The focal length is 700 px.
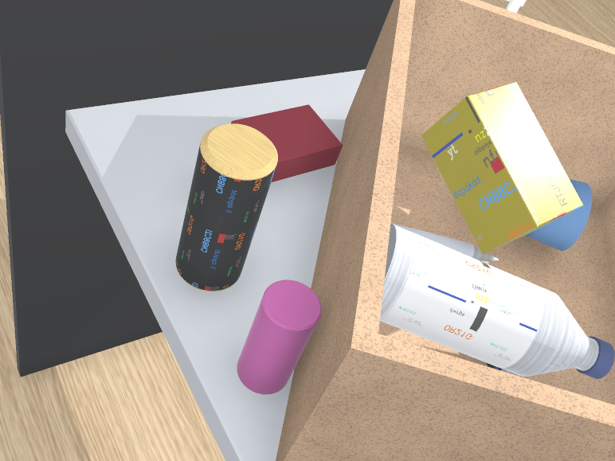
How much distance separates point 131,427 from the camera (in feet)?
4.280

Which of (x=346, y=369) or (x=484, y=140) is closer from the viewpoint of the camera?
(x=346, y=369)

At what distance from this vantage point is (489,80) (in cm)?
66.2

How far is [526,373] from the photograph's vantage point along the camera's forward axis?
51.5cm

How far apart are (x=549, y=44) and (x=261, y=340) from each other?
38.3 cm

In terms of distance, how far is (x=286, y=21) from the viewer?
96.1cm

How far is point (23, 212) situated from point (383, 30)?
60.5cm

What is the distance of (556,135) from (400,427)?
1.371 feet

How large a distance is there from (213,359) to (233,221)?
0.105 m

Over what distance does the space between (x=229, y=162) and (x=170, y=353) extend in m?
1.041

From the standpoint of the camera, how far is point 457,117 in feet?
1.909

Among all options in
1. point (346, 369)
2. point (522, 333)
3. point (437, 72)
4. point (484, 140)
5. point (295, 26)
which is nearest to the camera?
point (346, 369)

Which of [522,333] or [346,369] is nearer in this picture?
[346,369]

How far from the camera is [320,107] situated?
741 millimetres

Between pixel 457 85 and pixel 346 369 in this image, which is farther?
pixel 457 85

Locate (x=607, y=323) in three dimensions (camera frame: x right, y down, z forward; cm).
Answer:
(27.5, 8.5, 64.0)

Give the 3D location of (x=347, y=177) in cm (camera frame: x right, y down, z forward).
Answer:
(3.2, -4.2, 56.2)

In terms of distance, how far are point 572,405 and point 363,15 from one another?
2.592 feet

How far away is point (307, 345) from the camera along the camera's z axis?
0.491m

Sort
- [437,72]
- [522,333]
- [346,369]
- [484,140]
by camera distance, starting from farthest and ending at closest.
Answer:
[437,72]
[484,140]
[522,333]
[346,369]

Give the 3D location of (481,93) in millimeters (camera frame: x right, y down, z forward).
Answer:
(143, -112, 572)

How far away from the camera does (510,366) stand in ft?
1.681

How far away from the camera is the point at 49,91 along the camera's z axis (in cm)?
85.2
